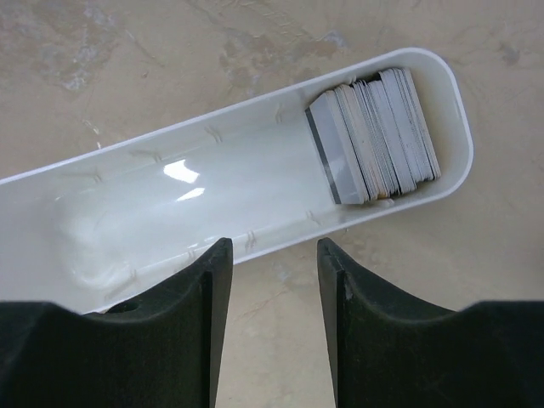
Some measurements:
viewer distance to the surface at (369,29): 29.2 cm
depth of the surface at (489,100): 30.3 cm
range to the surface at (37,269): 29.5 cm
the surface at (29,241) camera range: 29.2 cm
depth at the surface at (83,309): 30.0 cm
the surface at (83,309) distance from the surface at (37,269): 5.4 cm
